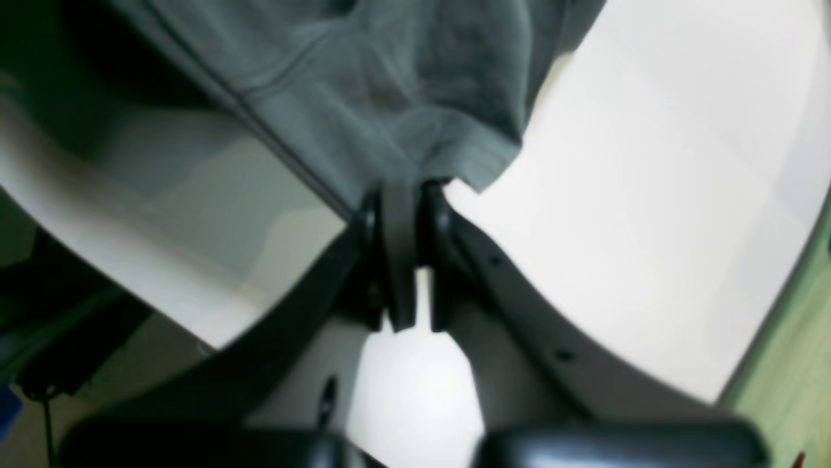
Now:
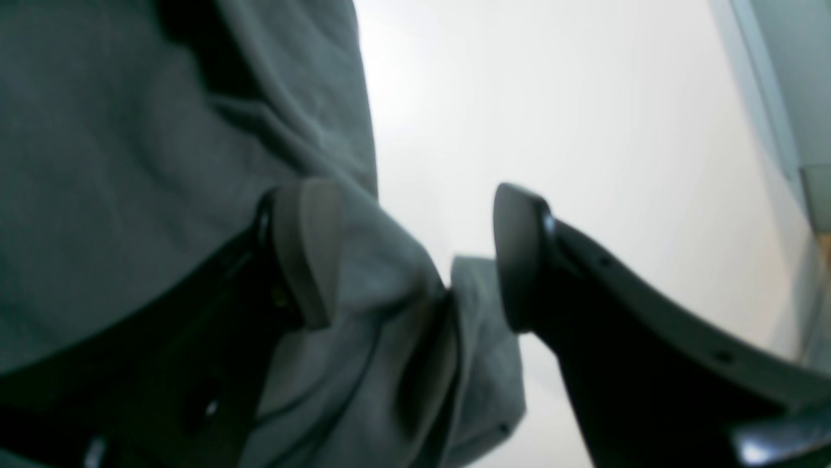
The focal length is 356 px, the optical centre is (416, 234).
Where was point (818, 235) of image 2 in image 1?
out of view
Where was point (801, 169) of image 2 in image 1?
out of view
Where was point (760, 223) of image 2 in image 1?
out of view
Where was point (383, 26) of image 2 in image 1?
out of view
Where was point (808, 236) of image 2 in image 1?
out of view
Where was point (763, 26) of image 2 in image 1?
out of view
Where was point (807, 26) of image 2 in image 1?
out of view
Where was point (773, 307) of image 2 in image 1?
out of view
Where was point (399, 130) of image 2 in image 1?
out of view
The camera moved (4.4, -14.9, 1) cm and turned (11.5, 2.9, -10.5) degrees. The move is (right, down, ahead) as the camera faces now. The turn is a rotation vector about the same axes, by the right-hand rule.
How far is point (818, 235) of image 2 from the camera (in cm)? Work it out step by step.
Match in image 1: out of view, so can't triangulate
Depth by eye ≈ 47.2 cm
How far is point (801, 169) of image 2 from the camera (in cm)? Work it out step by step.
Match in image 1: out of view, so can't triangulate
Depth by eye ≈ 44.8 cm
